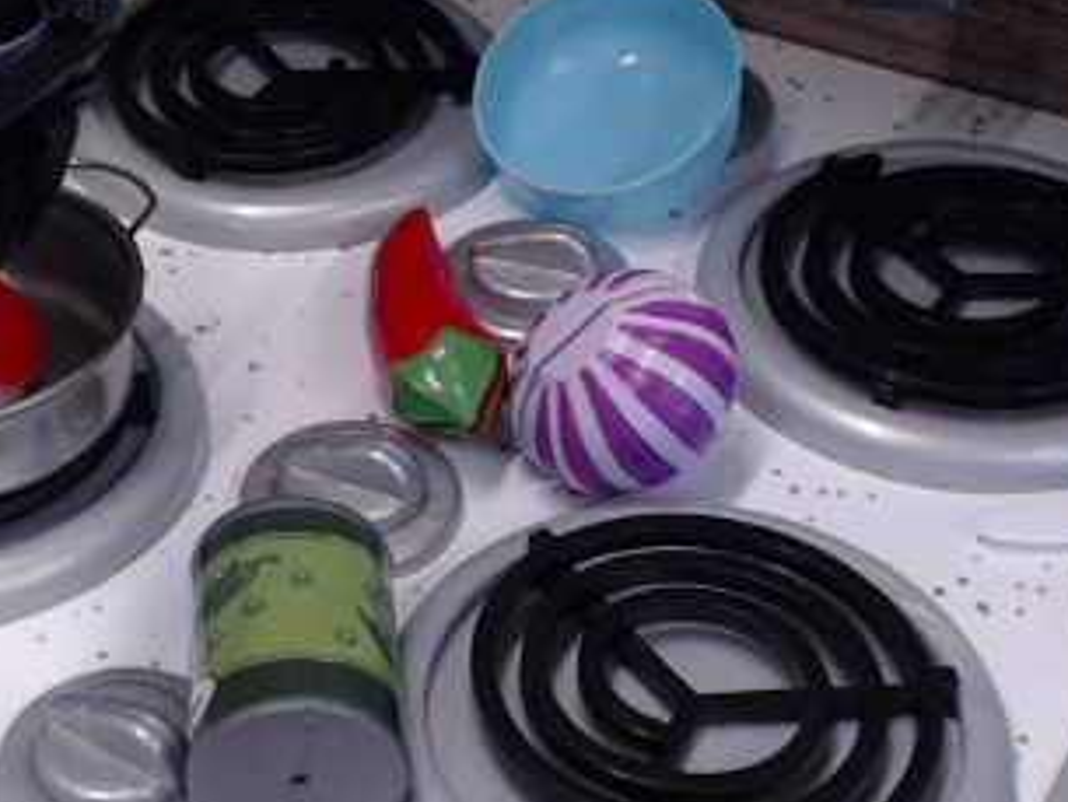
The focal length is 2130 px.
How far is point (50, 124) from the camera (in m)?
0.472
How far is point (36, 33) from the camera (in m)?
0.407
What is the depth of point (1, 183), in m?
0.486
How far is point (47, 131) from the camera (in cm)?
47.1
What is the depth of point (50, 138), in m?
0.471
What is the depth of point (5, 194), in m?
0.488
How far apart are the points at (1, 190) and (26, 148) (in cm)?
2.0
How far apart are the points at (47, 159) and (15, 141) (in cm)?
0.8
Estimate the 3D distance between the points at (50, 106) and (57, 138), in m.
0.007
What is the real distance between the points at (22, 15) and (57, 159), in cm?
7.4
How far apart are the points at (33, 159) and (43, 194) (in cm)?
2.0
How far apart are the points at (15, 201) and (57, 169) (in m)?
0.012
